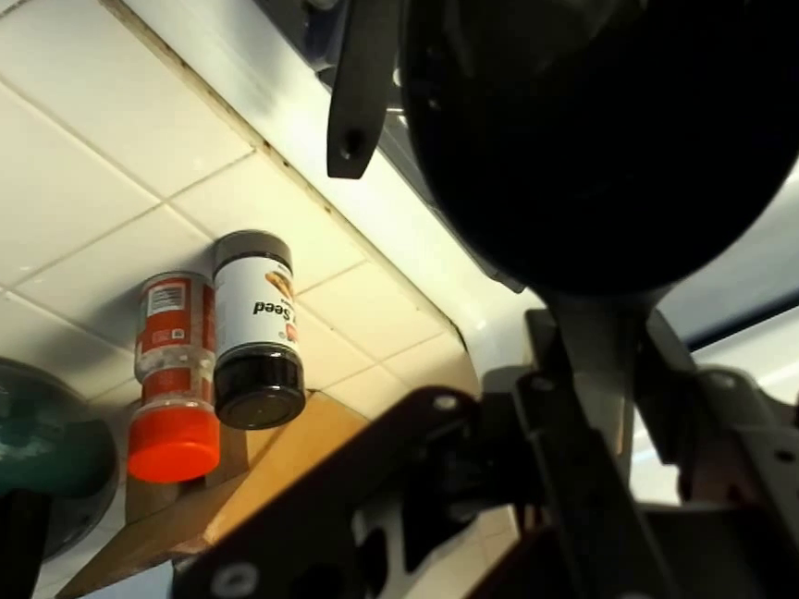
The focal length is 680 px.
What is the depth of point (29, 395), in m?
0.42
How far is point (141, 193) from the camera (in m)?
0.36
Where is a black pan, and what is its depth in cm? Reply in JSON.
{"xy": [612, 96], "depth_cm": 16.5}
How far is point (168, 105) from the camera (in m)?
0.32
